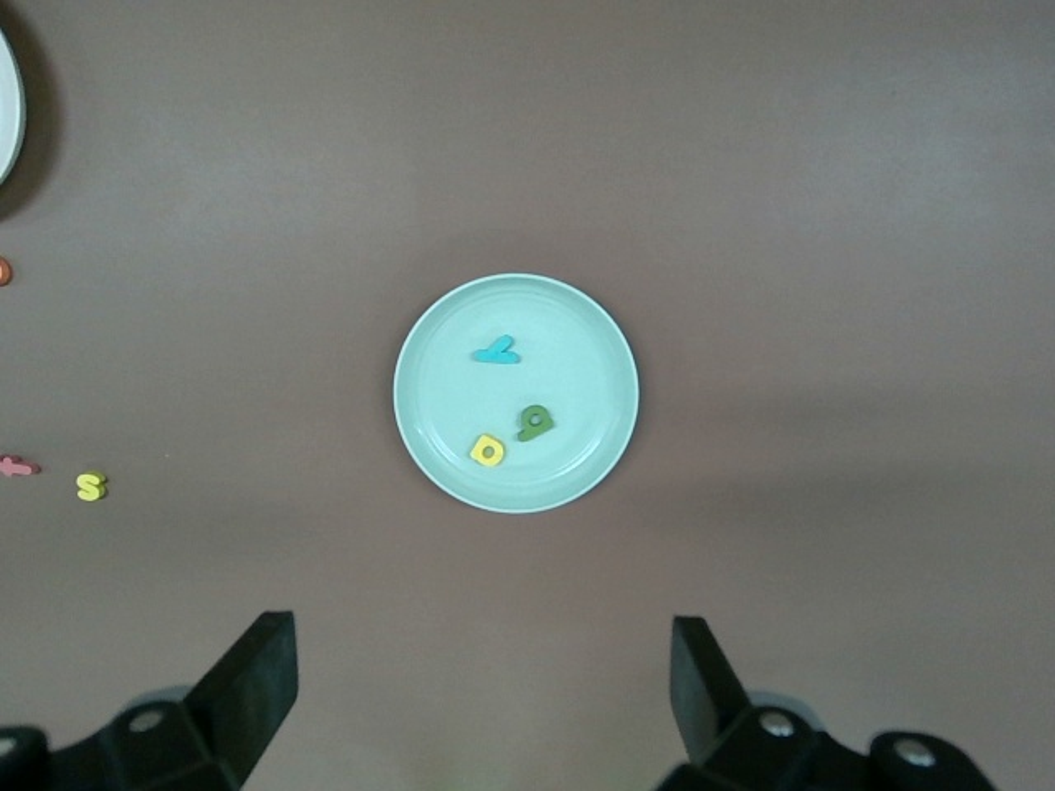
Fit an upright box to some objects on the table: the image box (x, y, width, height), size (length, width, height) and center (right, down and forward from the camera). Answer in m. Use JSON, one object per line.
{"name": "light blue plate", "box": [394, 274, 246, 239], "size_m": [0.194, 0.193, 0.020], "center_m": [-0.009, 0.000, 0.532]}

